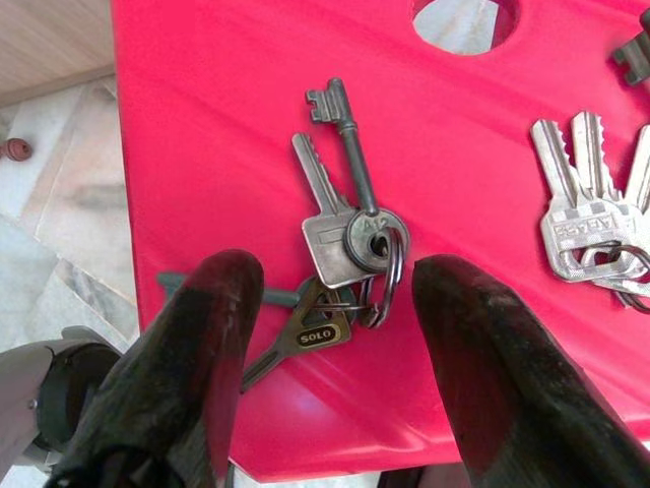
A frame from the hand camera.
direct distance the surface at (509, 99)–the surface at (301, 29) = 7 centimeters
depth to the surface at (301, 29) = 14 centimeters
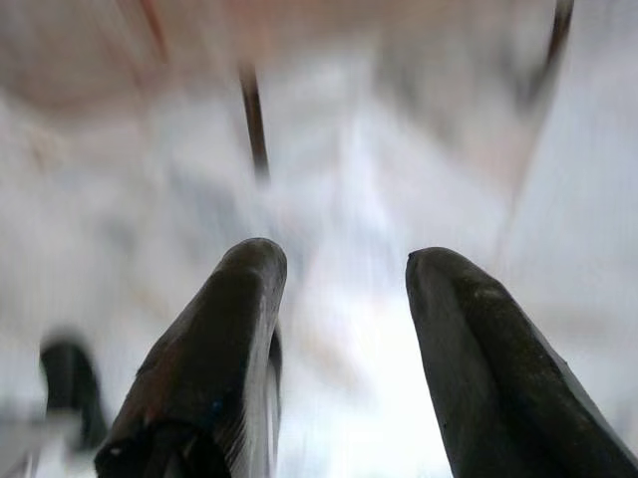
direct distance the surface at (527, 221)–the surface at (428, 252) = 67 centimeters
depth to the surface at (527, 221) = 68 centimeters
